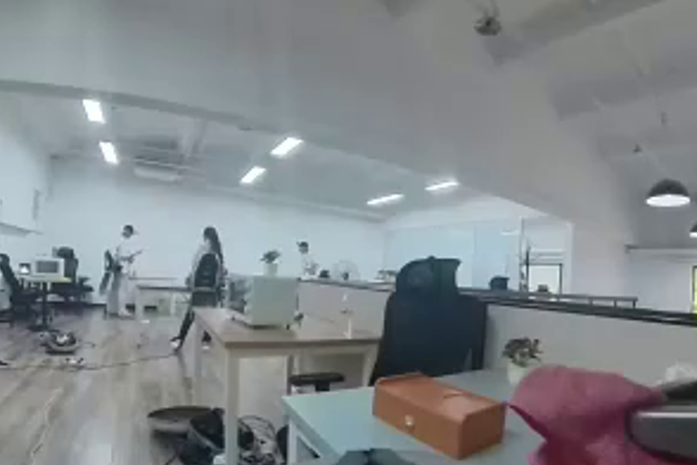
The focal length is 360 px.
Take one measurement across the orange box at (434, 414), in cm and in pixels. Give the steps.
True span ≈ 26.6 cm
Edges: (375, 394), (501, 438)
Apparent span = √((501 - 375)² + (438 - 394)²) = 133 px
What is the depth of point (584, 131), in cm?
437.0
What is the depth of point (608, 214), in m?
5.154
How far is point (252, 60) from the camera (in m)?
2.420
